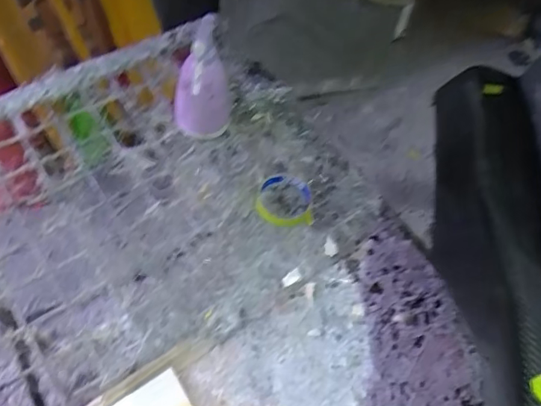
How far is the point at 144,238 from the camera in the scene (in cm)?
69.2

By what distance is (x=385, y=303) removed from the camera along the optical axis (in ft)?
2.165

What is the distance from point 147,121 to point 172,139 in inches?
2.03

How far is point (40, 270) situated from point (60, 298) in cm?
5.1

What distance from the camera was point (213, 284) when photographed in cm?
66.3

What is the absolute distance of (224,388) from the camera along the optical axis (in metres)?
0.589

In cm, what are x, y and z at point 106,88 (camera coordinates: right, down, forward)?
(-26.8, -18.7, 80.0)

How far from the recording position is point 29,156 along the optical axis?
28.18 inches

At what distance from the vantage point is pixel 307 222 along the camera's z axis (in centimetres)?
71.2

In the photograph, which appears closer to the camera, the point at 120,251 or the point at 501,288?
the point at 501,288

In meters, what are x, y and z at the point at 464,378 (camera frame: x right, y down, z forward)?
(0.251, 0.227, 0.616)

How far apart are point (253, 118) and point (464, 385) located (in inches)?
19.69

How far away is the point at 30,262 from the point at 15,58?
928 millimetres

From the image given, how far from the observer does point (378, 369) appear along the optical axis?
0.617 meters

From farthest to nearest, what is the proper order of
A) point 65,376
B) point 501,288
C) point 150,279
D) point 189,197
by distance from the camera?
1. point 189,197
2. point 150,279
3. point 65,376
4. point 501,288

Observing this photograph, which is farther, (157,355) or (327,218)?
(327,218)

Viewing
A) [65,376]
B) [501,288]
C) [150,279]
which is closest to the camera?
[501,288]

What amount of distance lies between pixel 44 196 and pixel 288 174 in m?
0.356

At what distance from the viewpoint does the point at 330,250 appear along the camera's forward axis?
695 millimetres

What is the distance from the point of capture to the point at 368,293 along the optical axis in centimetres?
66.6

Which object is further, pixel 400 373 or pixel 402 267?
pixel 402 267

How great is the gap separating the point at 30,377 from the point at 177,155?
0.367 m

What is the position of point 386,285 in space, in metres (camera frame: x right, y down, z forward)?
(0.163, 0.116, 0.671)
